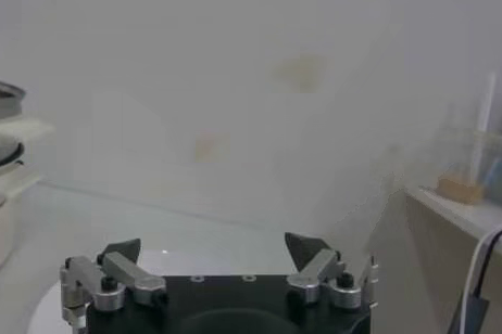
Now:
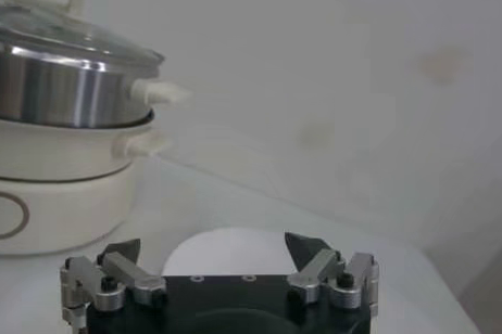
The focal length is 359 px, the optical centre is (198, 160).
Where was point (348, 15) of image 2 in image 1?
[218, 38]
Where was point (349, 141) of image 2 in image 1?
[237, 153]
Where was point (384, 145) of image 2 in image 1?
[268, 154]
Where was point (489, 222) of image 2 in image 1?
[364, 211]
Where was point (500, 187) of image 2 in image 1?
[367, 179]
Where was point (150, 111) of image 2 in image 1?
[18, 147]
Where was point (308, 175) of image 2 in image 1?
[205, 189]
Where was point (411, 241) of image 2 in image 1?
[304, 238]
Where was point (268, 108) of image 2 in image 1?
[159, 130]
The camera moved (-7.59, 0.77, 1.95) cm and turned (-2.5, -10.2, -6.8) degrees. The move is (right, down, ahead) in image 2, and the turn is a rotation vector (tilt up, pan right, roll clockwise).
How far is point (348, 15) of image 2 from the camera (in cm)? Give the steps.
Same point in image 1: (218, 38)
Lens distortion: small
With the camera's turn undone = (218, 38) rotated by (2.5, 10.2, 6.8) degrees = (300, 24)
Disparity in x = 300 - 348 = -48 px
Pixels from centre = 300 - 198 = 102 px
Depth = (focal length * move right - pixels from centre * move ahead) / disparity = (359 * (-7.59) - 102 * 1.95) / (-48) = (-2724.81 - 198.9) / (-48) = -2923.71 / (-48) = 60.9 cm
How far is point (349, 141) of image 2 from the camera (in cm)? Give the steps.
Same point in image 1: (237, 153)
Lens distortion: small
With the camera's turn undone = (237, 153) rotated by (2.5, 10.2, 6.8) degrees = (305, 146)
Disparity in x = 305 - 349 = -44 px
Pixels from centre = 305 - 198 = 107 px
Depth = (focal length * move right - pixels from centre * move ahead) / disparity = (359 * (-7.59) - 107 * 1.95) / (-44) = (-2724.81 - 208.65) / (-44) = -2933.46 / (-44) = 66.7 cm
